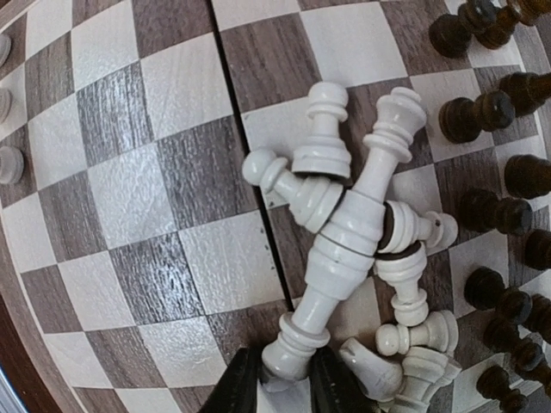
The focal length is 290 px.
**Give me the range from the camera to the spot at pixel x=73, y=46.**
~84 mm

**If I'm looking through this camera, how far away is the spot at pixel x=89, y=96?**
~87 mm

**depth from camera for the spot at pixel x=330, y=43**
~84 mm

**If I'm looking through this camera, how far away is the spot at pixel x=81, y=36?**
~84 mm

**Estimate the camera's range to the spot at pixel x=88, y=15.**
~83 mm

